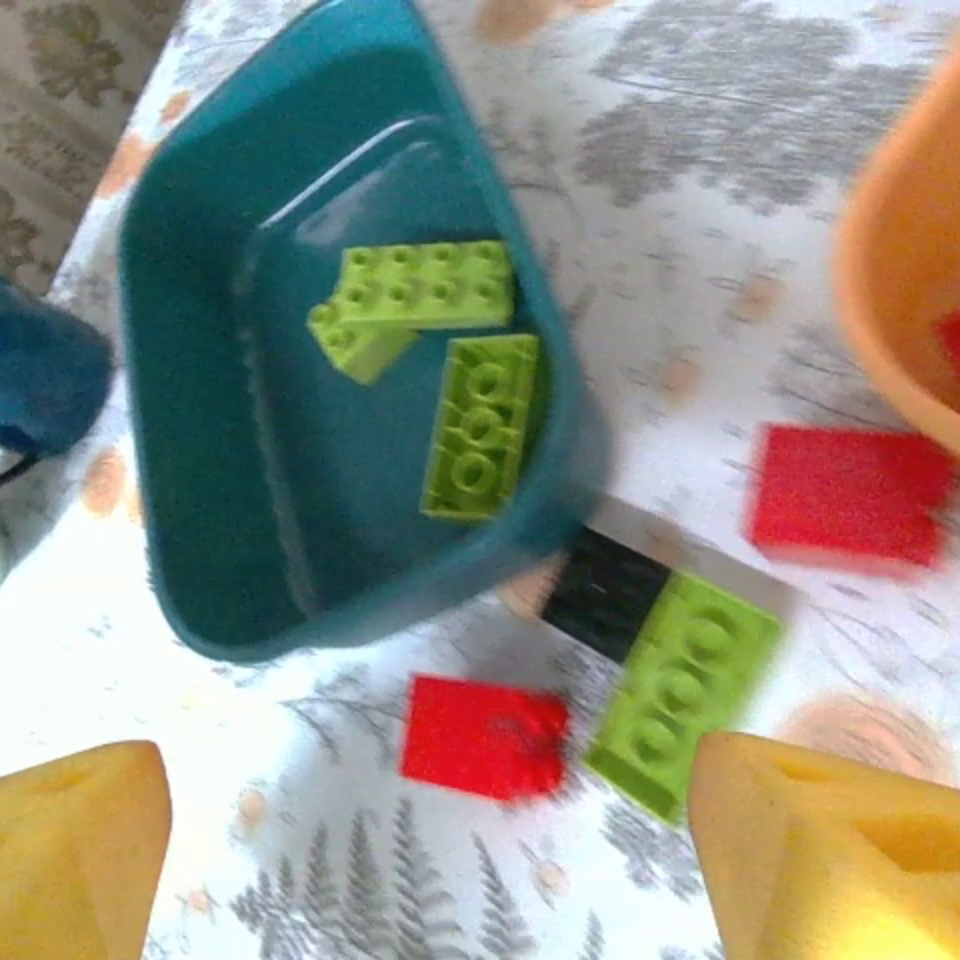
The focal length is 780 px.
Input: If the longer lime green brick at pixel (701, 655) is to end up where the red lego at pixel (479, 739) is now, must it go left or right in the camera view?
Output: left
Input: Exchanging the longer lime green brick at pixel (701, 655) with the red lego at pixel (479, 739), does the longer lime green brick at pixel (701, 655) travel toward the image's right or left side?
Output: left
